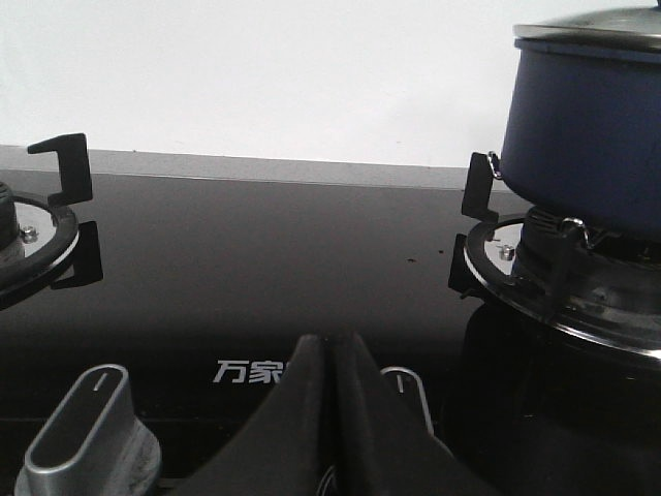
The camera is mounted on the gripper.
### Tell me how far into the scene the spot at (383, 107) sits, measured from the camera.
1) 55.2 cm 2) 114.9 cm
1)

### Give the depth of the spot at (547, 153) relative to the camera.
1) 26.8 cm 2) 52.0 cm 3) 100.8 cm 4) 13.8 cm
1)

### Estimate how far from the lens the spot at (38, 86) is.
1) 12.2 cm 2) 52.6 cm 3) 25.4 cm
2)

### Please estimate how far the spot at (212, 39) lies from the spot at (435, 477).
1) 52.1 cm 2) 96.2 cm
1)

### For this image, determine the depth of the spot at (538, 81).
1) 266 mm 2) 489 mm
1)

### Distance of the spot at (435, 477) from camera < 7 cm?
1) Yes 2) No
1)

